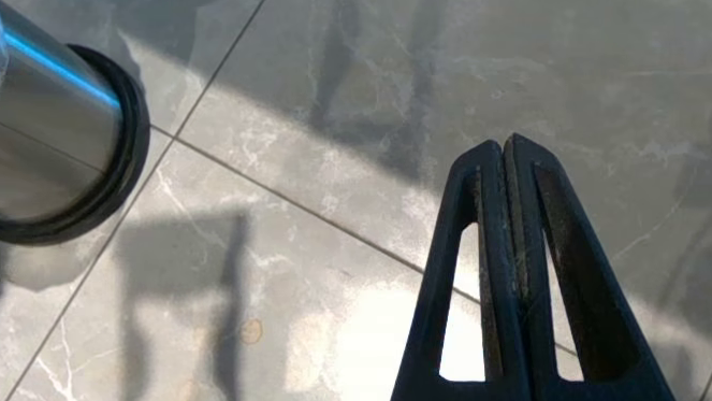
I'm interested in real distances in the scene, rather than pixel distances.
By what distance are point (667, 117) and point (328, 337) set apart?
1.298ft

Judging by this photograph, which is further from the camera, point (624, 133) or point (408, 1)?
point (408, 1)

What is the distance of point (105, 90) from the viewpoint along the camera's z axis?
74.0cm

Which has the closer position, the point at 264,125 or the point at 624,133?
the point at 624,133

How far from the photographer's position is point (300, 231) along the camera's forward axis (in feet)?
2.320

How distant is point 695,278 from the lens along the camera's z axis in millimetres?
609

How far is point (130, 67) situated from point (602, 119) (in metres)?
0.509

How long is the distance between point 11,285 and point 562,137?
1.909 ft

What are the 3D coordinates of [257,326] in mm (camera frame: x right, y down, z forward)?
(-93, 122, 696)

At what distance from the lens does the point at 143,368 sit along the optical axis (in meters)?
0.711

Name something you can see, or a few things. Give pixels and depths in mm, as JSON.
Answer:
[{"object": "trash bin", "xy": [28, 106], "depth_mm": 628}]

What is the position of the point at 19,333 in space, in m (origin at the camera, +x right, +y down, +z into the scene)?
(-0.334, 0.134, 0.748)

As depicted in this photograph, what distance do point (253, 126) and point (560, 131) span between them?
316 mm

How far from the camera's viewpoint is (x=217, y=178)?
0.740 metres

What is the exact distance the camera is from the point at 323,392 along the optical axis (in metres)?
0.666

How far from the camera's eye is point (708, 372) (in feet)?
1.932

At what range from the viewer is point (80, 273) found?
0.749 meters
